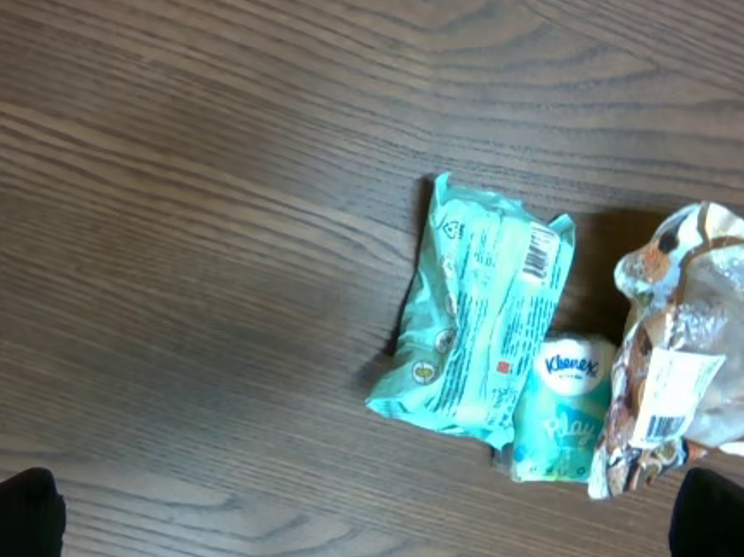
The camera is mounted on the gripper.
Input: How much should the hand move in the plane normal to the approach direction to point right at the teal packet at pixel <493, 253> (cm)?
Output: right: 7.4 cm, then down: 2.4 cm
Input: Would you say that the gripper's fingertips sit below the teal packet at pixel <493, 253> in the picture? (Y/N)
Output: Y
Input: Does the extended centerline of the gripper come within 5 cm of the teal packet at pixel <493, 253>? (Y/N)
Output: N
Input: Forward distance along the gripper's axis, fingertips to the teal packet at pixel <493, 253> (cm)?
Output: 18.2 cm
